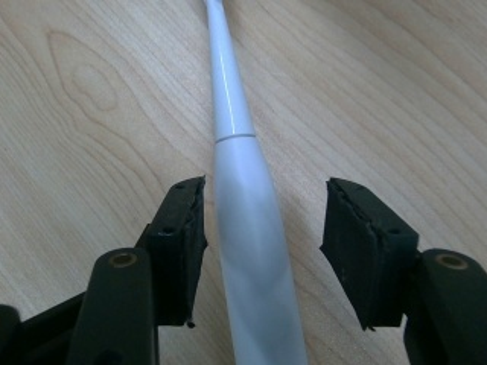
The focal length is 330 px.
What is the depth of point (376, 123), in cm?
13.9
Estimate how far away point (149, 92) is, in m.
0.14
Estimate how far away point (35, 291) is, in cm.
13.0
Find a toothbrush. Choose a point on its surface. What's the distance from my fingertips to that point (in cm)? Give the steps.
Where the fingertips would meet: pixel (263, 201), depth ≈ 11.2 cm
Toothbrush: pixel (256, 266), depth ≈ 9.5 cm
Forward = object depth − fingertip depth = 9.5 − 11.2 = -1.7 cm
Right of the fingertips ≈ -0.3 cm
Down from the fingertips ≈ 1.8 cm
Total distance = √(forward² + right² + down²) = √((-1.7)² + (-0.3)² + 1.8²) = 2.5 cm
